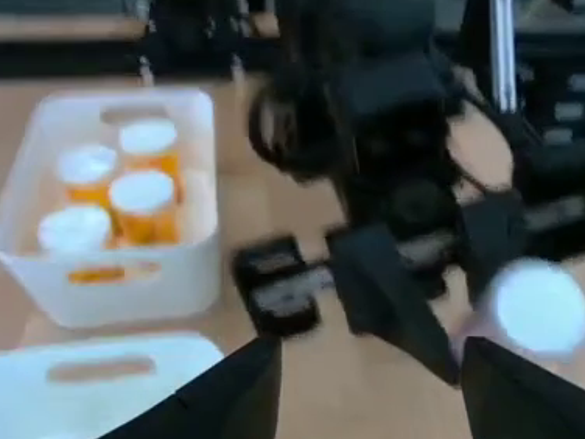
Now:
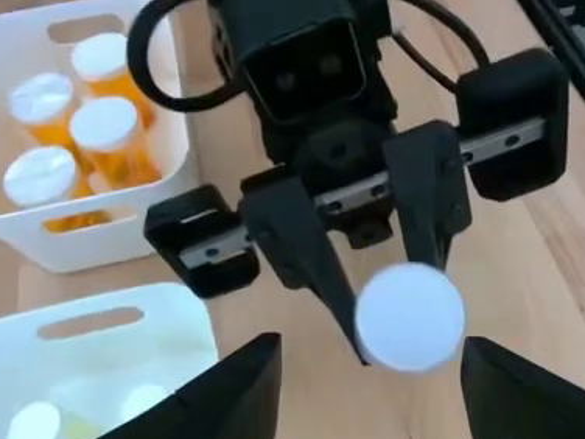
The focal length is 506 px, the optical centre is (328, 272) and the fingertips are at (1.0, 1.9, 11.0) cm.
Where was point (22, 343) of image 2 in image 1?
[28, 381]
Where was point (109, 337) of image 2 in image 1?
[118, 386]
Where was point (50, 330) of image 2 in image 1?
[59, 371]
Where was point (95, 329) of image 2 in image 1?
[105, 375]
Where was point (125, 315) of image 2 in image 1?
[137, 363]
